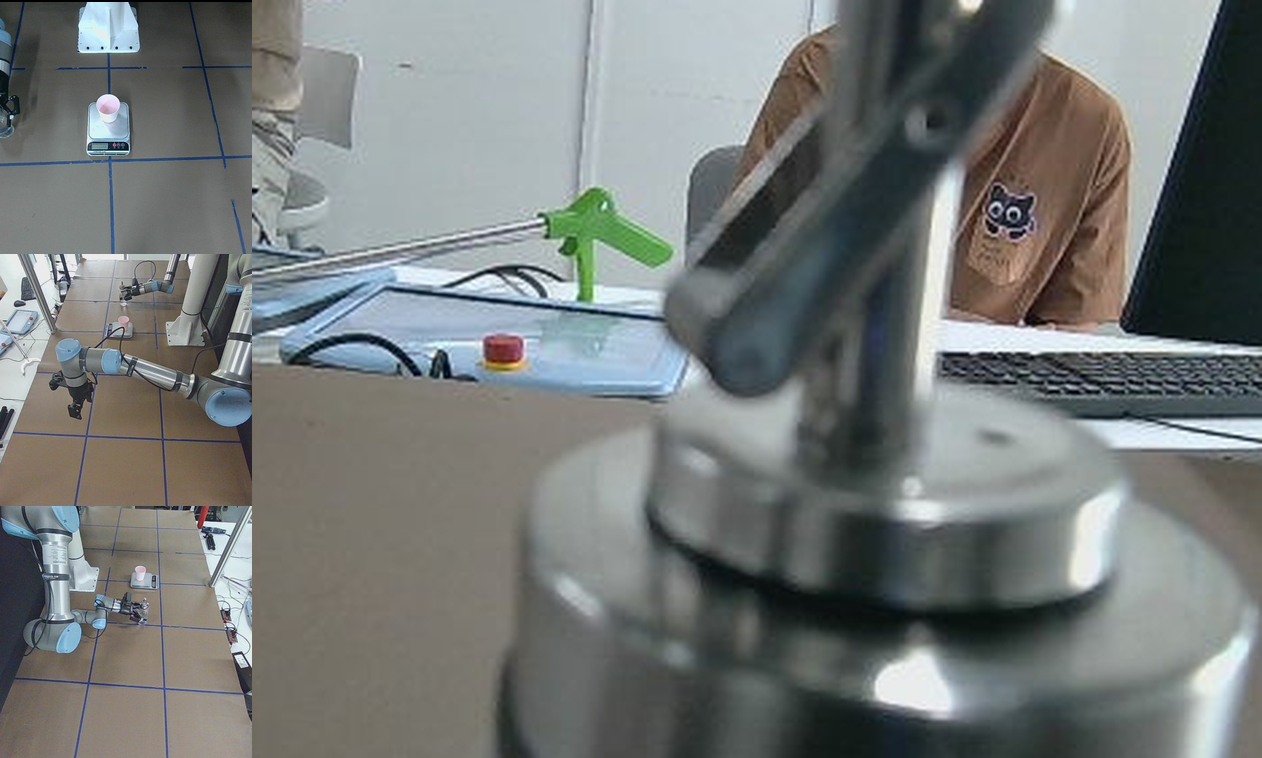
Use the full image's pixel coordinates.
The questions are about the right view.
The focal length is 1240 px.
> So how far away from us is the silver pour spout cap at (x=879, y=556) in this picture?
7.4cm
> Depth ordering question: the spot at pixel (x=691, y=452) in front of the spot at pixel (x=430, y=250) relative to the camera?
yes
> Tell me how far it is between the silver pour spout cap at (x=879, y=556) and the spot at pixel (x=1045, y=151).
150.8cm
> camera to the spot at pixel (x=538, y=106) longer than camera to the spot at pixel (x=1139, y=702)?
yes
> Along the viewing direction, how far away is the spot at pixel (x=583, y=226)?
115.9cm
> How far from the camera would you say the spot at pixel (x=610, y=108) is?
246.4cm
